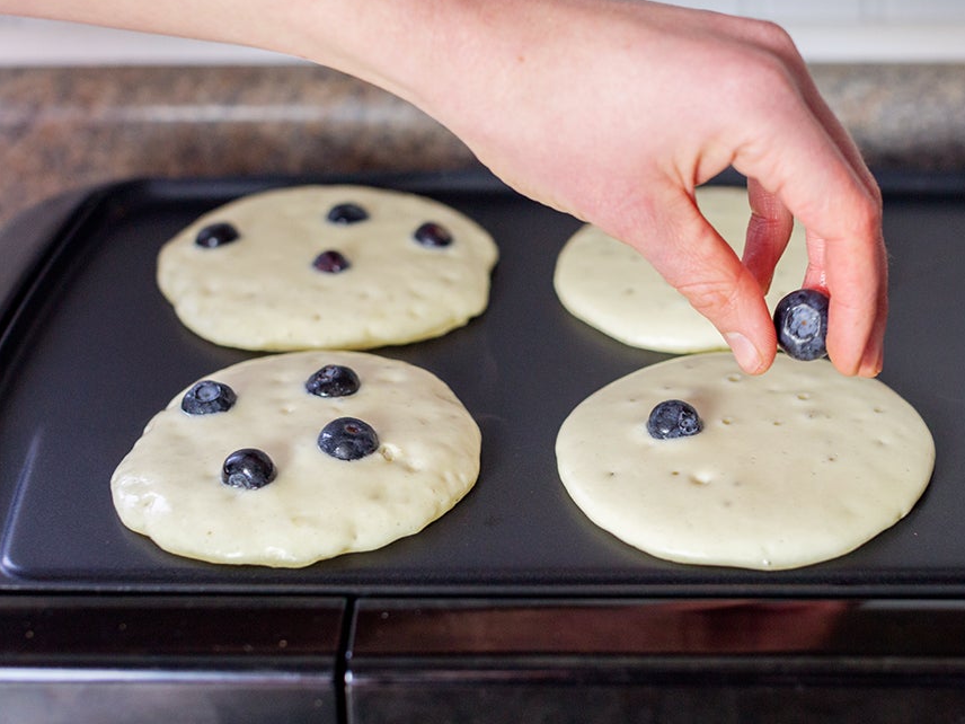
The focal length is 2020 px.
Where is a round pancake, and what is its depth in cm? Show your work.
Location: (747, 464)
Opposite edges: (558, 464), (935, 460)
Size in pixels = sqrt((935 - 558)^2 + (464 - 460)^2) = 377 px
Actual size: about 11.5 cm
Distance = focal length * actual size / size in pixels = 2020 * 11.5 / 377 = 61.6 cm
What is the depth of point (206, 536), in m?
0.586
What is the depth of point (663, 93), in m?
0.526
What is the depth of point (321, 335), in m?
0.698
